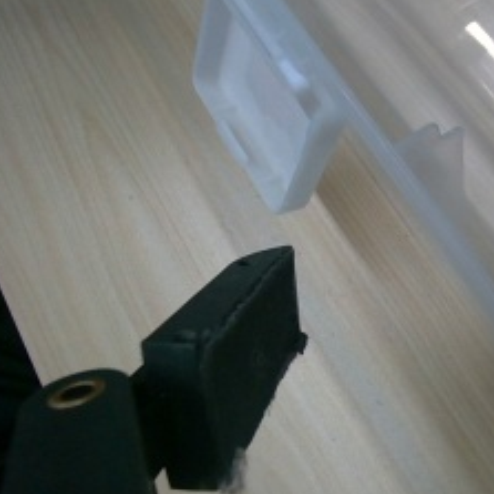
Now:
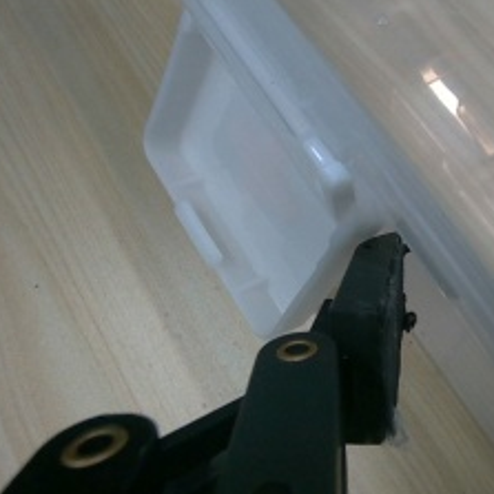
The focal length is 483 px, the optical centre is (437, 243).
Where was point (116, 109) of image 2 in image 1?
[177, 59]
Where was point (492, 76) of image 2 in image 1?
[484, 10]
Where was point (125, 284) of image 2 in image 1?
[191, 195]
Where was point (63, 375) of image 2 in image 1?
[153, 260]
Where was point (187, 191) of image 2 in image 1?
[224, 114]
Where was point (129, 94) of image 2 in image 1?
[186, 46]
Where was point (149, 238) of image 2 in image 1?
[206, 159]
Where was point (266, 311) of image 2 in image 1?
[279, 196]
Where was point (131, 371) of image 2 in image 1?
[199, 257]
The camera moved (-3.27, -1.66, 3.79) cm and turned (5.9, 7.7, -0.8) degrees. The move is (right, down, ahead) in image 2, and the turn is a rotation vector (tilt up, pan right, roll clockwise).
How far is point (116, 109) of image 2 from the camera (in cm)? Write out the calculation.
Match in image 1: (177, 59)
Lens distortion: small
With the camera's turn undone = (177, 59) rotated by (-5.9, -7.7, 0.8) degrees = (100, 97)
Parallax in x = 100 - 116 = -16 px
Pixels from centre = 100 - 437 = -337 px
Depth = (focal length × move right - pixels from centre × move ahead) / parallax = (483 × (-3.27) - (-337) × 3.79) / (-16) = (-1579.41 - (-1277.23)) / (-16) = -302.18 / (-16) = 18.9 cm
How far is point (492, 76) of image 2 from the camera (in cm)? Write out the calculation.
Match in image 1: (484, 10)
Lens distortion: small
With the camera's turn undone = (484, 10) rotated by (-5.9, -7.7, 0.8) degrees = (421, 70)
Parallax in x = 421 - 492 = -71 px
Pixels from centre = 421 - 437 = -16 px
Depth = (focal length × move right - pixels from centre × move ahead) / parallax = (483 × (-3.27) - (-16) × 3.79) / (-71) = (-1579.41 - (-60.64)) / (-71) = -1518.77 / (-71) = 21.4 cm
